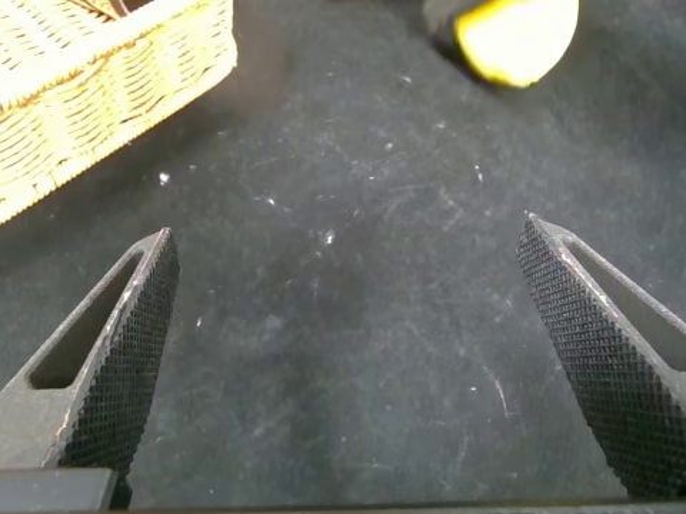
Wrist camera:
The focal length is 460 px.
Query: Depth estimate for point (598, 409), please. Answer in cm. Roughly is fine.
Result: It's about 10 centimeters away.
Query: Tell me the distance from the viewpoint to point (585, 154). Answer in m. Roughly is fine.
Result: 0.30 meters.
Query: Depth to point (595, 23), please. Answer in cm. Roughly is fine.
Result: Approximately 35 centimeters.
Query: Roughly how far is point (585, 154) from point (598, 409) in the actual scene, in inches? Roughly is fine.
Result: My estimate is 10 inches.
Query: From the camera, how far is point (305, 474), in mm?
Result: That's 196 millimeters.
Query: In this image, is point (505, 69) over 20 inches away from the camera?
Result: Nope
